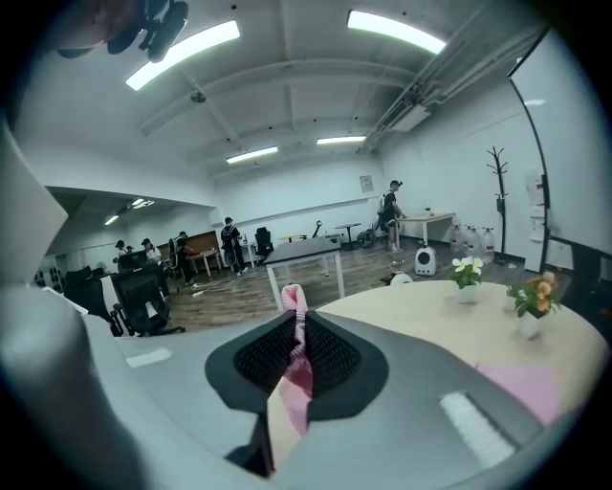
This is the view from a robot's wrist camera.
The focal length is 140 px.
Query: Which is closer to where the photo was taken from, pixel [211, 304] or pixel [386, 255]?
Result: pixel [211, 304]
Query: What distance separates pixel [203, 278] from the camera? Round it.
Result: 13 ft
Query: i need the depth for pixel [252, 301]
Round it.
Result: 7 ft
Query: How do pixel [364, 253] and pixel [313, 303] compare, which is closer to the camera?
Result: pixel [313, 303]
